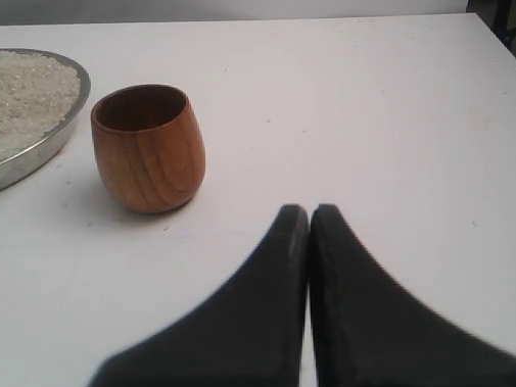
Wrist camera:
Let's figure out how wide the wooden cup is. 7.2cm.
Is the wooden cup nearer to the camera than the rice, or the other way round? The wooden cup.
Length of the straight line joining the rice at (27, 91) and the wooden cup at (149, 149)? 21.9cm.
